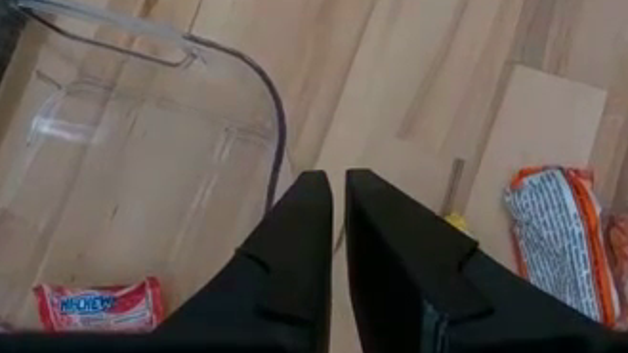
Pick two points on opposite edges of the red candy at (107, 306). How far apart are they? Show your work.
True size ~ 6.1 cm
Edge pixels: (38, 311), (162, 303)
Apparent size = sqrt((162 - 38)**2 + (311 - 303)**2) = 124 px
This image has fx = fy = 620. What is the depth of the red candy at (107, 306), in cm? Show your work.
Depth = focal length * true size / apparent size = 620 * 6.1 / 124 = 30.5 cm
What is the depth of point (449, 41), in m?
0.297
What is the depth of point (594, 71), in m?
0.280
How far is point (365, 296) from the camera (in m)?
0.088
